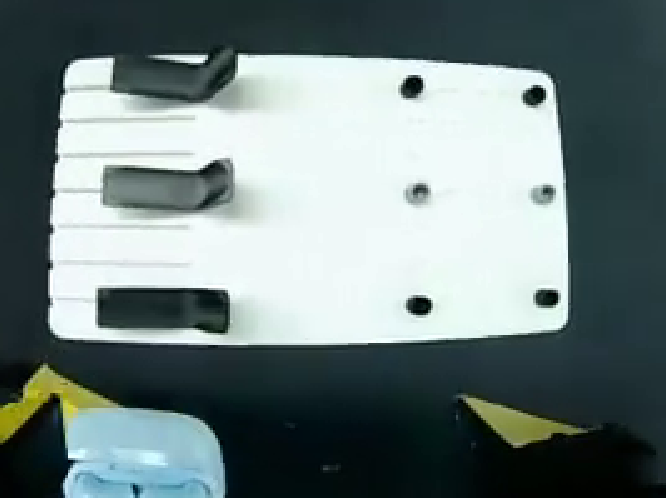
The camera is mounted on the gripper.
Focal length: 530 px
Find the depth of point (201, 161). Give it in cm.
27.4 centimeters
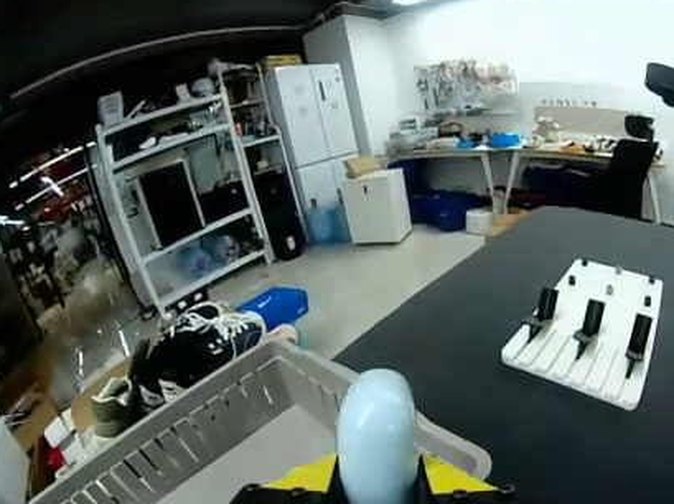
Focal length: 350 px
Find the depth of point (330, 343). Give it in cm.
178.0 centimeters
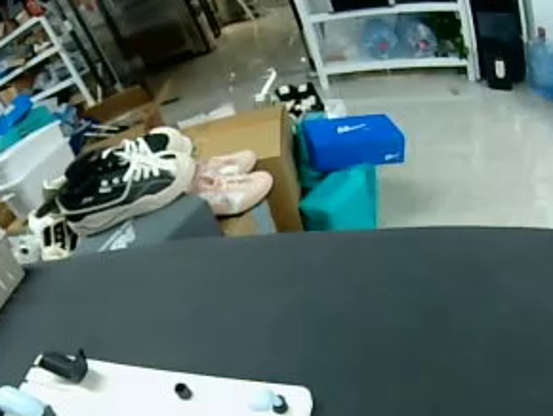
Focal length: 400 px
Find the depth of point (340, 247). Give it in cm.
40.2 centimeters
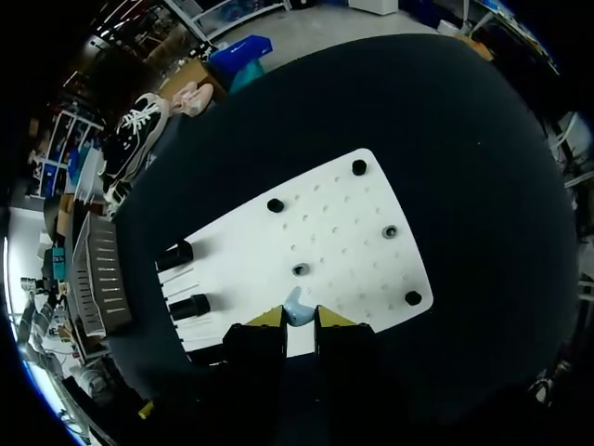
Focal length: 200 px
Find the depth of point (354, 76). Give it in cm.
17.7 centimeters
